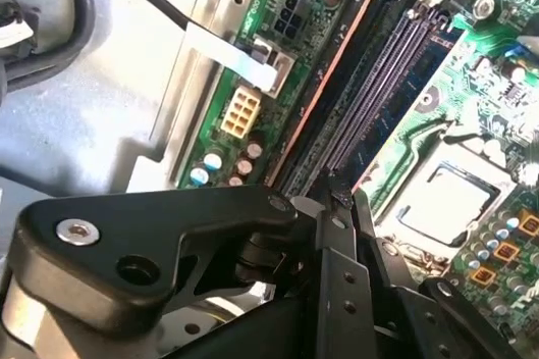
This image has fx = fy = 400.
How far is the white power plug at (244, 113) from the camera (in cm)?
16.0
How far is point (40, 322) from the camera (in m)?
0.067
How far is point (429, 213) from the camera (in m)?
0.198
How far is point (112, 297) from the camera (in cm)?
6.3
